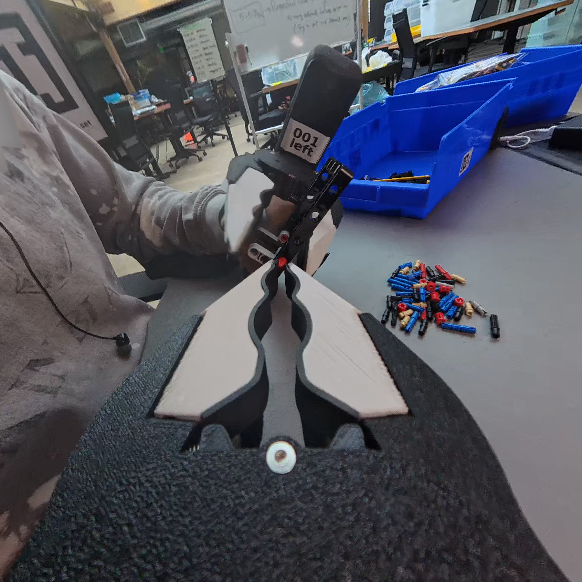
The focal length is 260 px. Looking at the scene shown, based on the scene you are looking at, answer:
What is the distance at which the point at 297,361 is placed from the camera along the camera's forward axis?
7.8 cm

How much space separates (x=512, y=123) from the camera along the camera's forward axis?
534mm

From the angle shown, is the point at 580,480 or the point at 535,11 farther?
the point at 535,11

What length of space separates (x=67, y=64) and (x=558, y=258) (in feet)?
2.940

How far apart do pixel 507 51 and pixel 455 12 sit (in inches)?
53.63

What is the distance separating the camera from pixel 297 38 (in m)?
1.899

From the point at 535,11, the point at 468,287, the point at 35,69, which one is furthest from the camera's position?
the point at 535,11

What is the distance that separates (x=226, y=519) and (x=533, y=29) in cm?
685.0

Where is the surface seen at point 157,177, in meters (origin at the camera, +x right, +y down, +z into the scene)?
(-2.009, -1.710, 3.842)

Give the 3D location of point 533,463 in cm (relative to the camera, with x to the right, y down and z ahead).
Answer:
(13.6, 9.7, 15.1)

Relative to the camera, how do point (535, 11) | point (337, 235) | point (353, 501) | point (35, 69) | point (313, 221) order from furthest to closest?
point (535, 11) > point (35, 69) > point (337, 235) > point (313, 221) > point (353, 501)

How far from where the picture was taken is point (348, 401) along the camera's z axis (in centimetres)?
6.7

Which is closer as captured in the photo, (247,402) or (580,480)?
(247,402)

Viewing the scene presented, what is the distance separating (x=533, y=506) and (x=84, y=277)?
364 mm

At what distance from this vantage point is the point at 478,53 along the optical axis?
4.517 m

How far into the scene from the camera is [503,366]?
0.193m

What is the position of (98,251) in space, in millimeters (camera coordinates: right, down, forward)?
(-217, -45, 286)

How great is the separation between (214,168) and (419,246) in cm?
401.0

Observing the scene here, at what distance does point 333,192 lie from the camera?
0.134 metres

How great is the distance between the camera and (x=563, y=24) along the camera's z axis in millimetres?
3800

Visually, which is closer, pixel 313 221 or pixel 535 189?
pixel 313 221

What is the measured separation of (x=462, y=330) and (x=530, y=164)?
14.70 inches

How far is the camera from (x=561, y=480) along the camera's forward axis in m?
0.143
